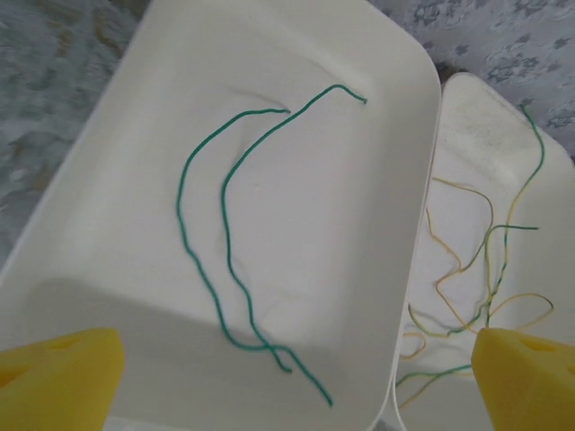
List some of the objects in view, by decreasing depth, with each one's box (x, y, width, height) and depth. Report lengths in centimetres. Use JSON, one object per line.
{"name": "white plastic tray", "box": [385, 74, 190, 357], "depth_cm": 46.3}
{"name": "white plastic tray", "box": [0, 0, 440, 431], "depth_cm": 34.8}

